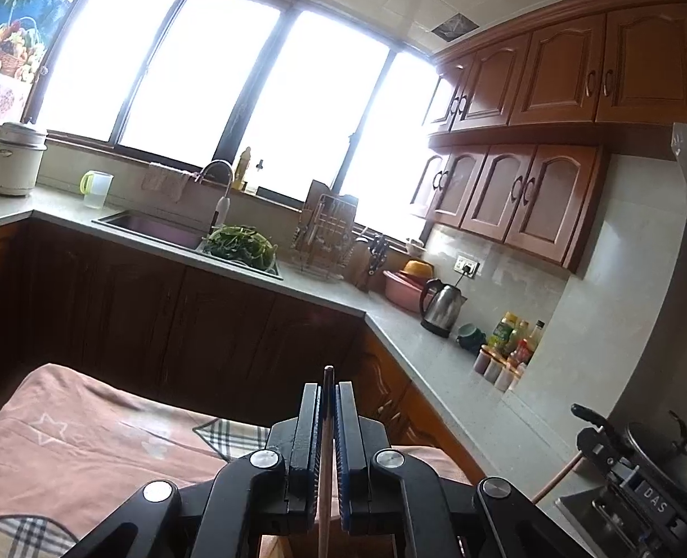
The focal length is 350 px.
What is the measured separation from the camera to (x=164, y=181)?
1.50 m

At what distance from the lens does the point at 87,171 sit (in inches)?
54.19

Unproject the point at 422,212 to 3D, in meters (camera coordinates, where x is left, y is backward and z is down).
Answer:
(-0.410, -1.757, -0.349)

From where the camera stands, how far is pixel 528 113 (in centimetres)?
100.5

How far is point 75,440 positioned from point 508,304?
4.941ft

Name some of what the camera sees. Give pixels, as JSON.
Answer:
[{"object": "thin pale wooden chopstick", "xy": [323, 503]}]

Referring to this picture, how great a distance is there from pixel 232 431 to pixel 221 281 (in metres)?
0.78

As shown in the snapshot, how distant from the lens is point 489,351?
1.15 m

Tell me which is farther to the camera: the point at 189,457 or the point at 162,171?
the point at 162,171

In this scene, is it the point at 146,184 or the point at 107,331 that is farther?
the point at 146,184

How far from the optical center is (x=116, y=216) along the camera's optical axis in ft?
4.13

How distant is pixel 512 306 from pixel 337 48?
1.71 metres

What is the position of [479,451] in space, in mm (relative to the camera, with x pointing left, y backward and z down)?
(-295, -630, 358)

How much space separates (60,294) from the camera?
3.315ft

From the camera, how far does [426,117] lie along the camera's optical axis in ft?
5.72

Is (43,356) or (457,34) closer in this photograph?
(43,356)

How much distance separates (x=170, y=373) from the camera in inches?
48.55

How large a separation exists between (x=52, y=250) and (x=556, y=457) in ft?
5.82
